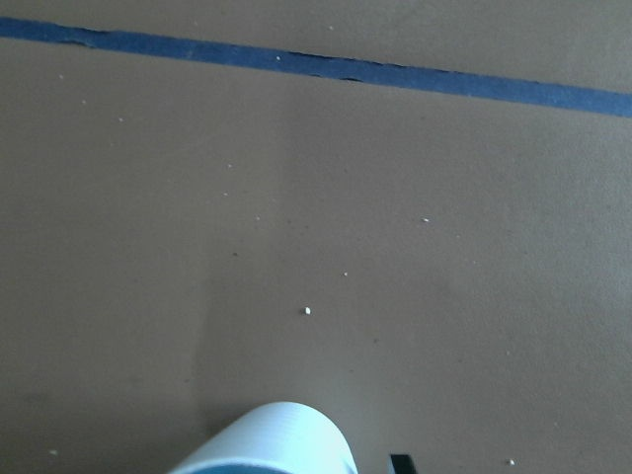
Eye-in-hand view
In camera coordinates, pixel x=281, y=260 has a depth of 20.5 cm.
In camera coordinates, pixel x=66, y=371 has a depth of 21.0 cm.
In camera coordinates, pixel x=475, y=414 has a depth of 19.6 cm.
